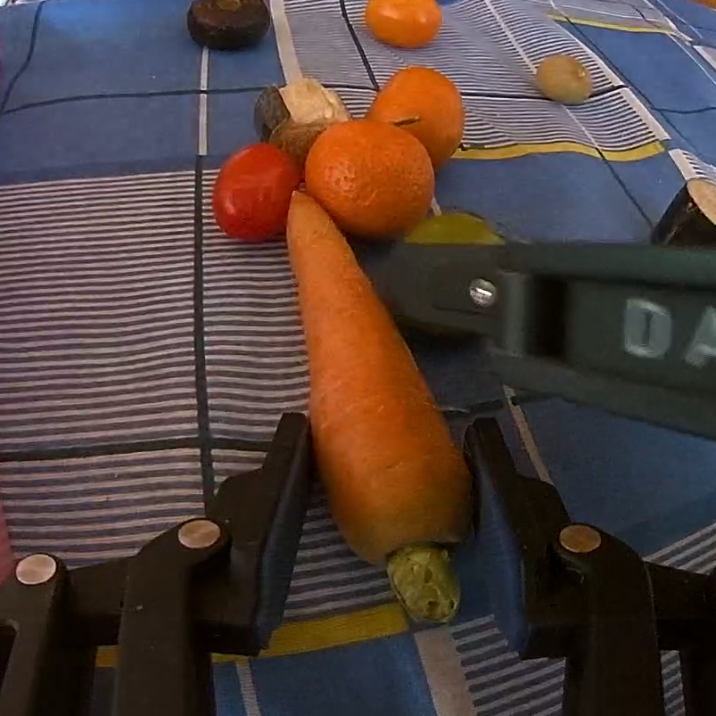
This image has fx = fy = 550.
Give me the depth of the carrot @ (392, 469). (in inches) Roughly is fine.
Its depth is about 4 inches.
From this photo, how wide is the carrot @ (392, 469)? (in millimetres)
25 millimetres
